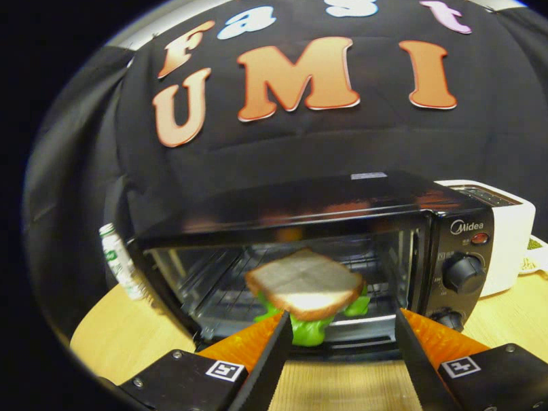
From the lens, the spot at 346,172 is about 56 cm away.
Given the spot at 504,102 and the white toaster located at 511,241, the farther one from the lens is the spot at 504,102.
The camera is separated from the spot at 168,141 by 70 cm.
The distance between the lens and the spot at 244,141 is 62 cm.
The white toaster located at 511,241 and the spot at 303,239 are 26 cm apart.
